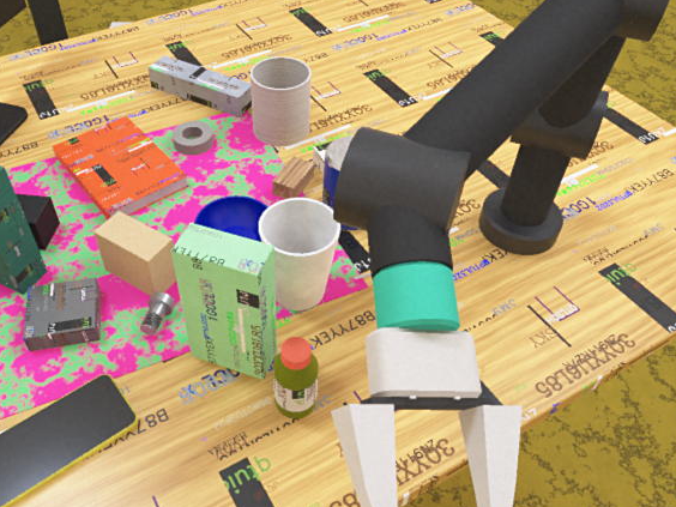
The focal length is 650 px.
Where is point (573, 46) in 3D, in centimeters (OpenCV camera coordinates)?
(18.6, -16.4, 52.7)

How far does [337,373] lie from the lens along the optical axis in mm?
732

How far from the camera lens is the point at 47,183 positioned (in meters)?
0.914

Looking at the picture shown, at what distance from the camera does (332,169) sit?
2.664ft

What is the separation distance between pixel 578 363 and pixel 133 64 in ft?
2.888

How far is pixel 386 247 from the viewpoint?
469 millimetres

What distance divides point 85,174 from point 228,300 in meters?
0.406

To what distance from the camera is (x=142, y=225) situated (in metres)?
0.768

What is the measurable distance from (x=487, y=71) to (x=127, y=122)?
0.652 metres

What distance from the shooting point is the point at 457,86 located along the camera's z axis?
1.703 feet

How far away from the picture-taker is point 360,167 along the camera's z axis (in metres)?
0.478

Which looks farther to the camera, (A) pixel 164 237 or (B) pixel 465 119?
(A) pixel 164 237

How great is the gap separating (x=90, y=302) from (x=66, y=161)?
28.3 centimetres

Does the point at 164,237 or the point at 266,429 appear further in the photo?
the point at 164,237

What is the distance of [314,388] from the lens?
667mm

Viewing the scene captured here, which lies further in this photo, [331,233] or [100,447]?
[331,233]

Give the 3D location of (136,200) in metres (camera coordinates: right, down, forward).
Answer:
(-0.279, -0.073, 0.875)
